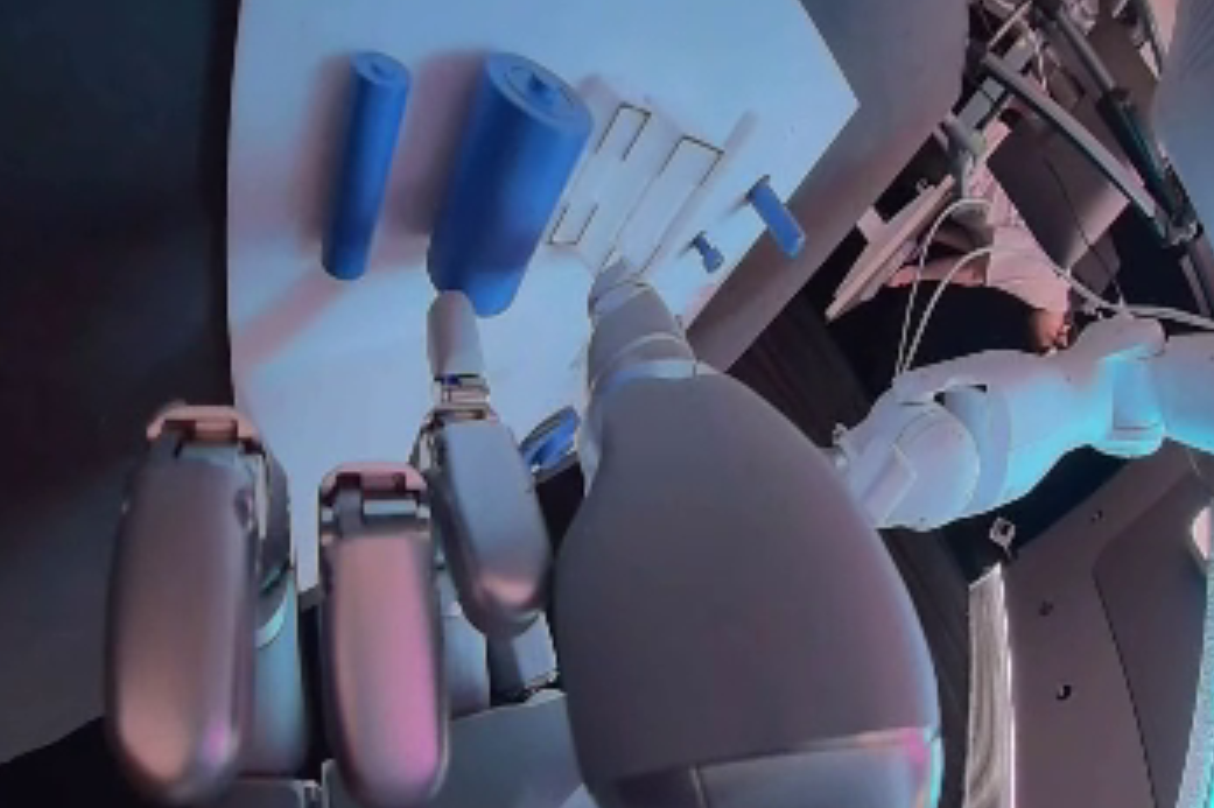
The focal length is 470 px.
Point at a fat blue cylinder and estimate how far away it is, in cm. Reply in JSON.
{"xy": [505, 180], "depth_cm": 11.5}
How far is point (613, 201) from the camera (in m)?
0.180
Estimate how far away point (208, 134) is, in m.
0.083
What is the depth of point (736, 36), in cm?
16.3
